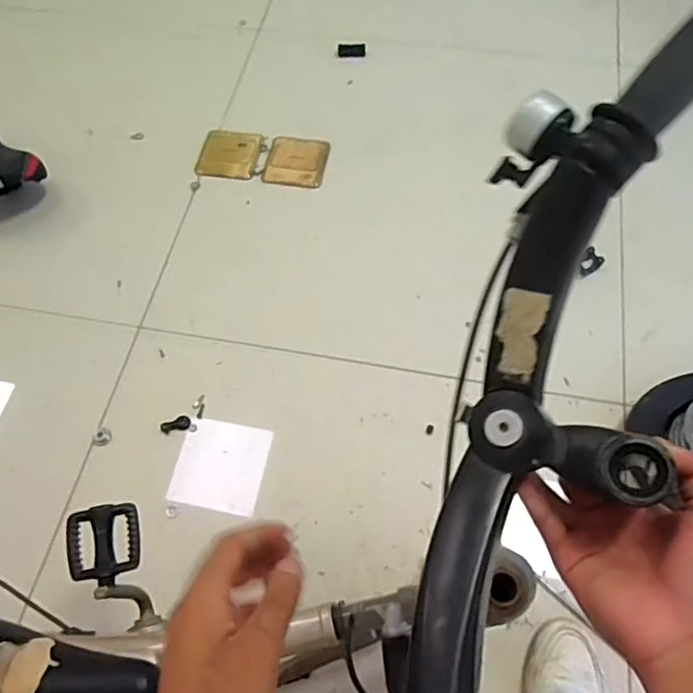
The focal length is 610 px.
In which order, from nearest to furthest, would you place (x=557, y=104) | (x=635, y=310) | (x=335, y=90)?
(x=557, y=104) < (x=635, y=310) < (x=335, y=90)

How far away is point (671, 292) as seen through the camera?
1001 mm

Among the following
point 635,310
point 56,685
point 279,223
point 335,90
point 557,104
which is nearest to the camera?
point 557,104

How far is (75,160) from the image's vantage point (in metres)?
1.232

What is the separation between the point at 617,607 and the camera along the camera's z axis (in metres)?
0.315

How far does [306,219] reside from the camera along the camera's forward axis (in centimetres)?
113.9

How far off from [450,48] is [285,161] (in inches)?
17.37

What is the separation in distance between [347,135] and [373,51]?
0.244 m

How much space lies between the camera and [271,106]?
1.288 m

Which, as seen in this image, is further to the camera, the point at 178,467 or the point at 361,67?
the point at 361,67

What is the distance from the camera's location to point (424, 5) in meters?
1.385

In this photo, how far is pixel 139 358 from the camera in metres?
1.004

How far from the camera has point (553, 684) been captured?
683 mm

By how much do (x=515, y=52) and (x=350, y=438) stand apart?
877mm

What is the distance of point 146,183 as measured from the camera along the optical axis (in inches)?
47.06

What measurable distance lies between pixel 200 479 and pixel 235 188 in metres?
0.571

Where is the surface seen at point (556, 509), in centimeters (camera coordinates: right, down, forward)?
(12.7, 9.9, 36.7)

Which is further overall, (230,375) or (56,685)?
(230,375)

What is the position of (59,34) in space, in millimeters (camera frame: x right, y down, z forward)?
(-684, -743, 1448)

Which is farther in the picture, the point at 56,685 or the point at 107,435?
the point at 107,435

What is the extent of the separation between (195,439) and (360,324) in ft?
1.079

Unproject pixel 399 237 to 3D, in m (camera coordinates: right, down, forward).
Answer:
(0.096, -0.198, 1.101)

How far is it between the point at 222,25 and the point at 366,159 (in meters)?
0.558
